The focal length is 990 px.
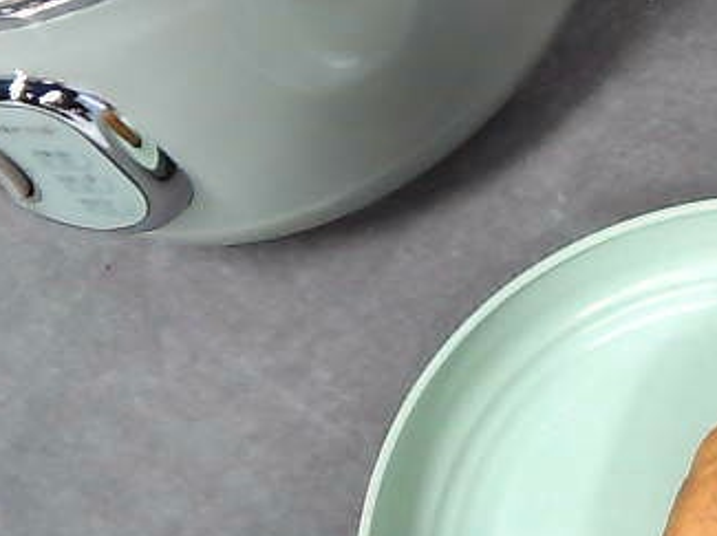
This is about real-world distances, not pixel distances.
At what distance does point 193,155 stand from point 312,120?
0.04 metres

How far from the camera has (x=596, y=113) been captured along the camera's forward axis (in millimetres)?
328

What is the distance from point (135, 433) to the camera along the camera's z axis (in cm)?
34.0

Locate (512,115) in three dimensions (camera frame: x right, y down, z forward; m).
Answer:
(0.052, -0.051, 0.339)

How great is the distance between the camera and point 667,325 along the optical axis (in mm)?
280

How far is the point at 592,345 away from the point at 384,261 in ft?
0.26

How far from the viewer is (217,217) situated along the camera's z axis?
308 millimetres

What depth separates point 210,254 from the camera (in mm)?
361

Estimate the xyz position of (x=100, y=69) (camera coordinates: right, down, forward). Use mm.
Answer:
(-64, -49, 252)

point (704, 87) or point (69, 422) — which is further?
point (69, 422)

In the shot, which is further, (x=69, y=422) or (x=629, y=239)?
(x=69, y=422)

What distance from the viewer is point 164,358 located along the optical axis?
349 mm

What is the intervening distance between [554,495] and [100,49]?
167 millimetres

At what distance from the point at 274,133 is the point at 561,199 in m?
0.10

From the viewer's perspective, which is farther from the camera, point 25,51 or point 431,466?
point 431,466

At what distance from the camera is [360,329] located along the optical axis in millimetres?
326

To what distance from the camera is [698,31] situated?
12.87 inches
